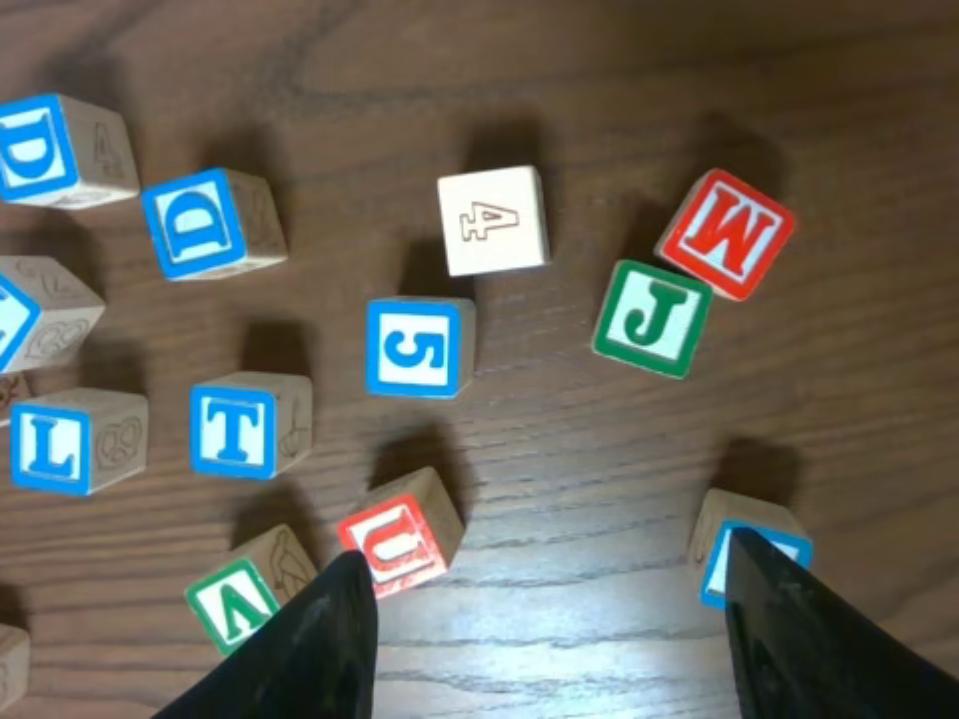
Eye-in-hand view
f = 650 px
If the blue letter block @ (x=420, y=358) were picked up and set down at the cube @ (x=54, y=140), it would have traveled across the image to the left.
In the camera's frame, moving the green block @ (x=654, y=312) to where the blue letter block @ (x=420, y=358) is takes 0.072 meters to the left, 0.014 meters down and 0.009 meters forward.
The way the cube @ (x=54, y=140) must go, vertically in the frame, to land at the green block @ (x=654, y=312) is down.
